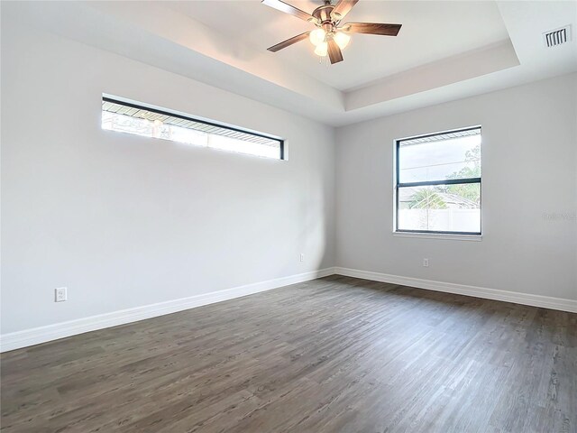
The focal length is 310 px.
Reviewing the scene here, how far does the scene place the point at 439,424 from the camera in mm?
1625

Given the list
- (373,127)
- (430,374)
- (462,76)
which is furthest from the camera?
(373,127)

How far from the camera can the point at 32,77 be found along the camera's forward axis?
2660mm

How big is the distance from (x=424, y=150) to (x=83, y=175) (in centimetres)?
453

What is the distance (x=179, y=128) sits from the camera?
3703 mm

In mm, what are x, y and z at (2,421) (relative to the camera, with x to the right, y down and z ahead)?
(-1498, 1074, 1617)

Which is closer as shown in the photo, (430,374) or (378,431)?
(378,431)

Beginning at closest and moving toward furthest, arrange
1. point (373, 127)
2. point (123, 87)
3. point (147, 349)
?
point (147, 349) → point (123, 87) → point (373, 127)

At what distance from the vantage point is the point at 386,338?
276 centimetres

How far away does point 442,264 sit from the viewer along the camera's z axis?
452cm

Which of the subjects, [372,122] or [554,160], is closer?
[554,160]

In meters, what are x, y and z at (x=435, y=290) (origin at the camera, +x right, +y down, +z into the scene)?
(2.17, 1.08, 4.54)

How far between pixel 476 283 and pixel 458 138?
6.77ft

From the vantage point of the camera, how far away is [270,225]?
4.61 metres

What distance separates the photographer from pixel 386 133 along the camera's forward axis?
16.7 feet

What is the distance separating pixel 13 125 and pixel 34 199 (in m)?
0.62

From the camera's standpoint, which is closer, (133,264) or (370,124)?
(133,264)

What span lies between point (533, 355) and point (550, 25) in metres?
2.78

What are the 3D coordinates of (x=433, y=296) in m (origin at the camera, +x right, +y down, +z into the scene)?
(1.97, 1.09, 4.21)

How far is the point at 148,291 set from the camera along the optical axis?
334 centimetres

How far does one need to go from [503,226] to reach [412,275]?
1414 mm

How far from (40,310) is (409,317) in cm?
354

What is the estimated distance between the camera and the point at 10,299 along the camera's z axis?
8.34ft
